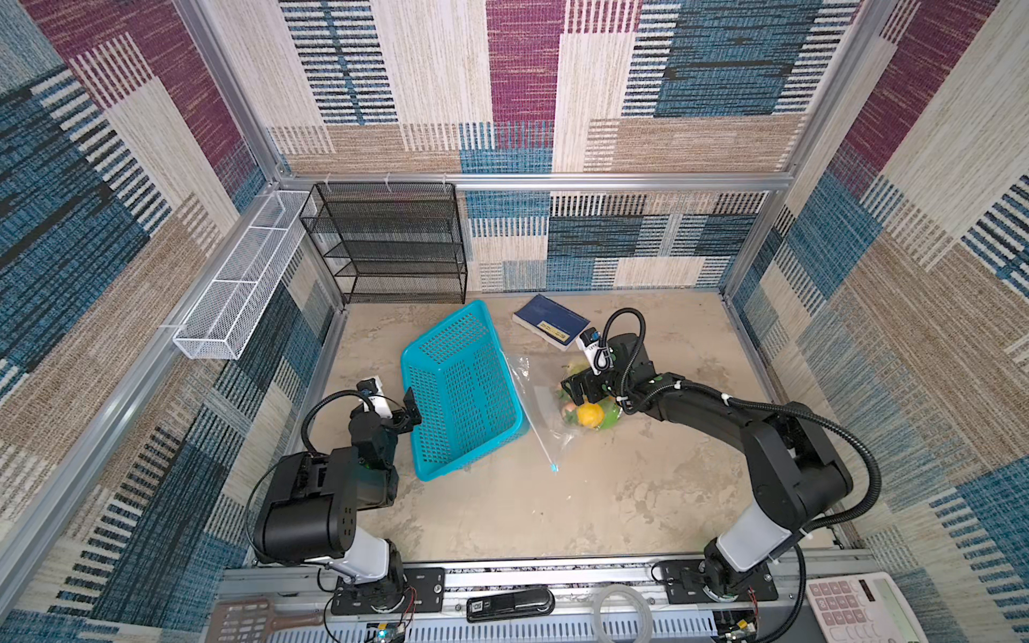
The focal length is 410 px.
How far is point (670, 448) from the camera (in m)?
0.92
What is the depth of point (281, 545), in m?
0.44
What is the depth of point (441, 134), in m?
0.88
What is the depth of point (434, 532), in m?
0.82
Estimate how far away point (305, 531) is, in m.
0.45
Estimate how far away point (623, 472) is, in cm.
88.4
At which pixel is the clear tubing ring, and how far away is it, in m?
(598, 631), 0.710 m
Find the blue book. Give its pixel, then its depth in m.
(551, 321), 1.145 m
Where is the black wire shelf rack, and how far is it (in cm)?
(381, 243), 111.8 cm
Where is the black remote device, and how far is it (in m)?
(539, 600), 0.685 m
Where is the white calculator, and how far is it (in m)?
(862, 607), 0.708 m
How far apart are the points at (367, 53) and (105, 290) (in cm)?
58.0
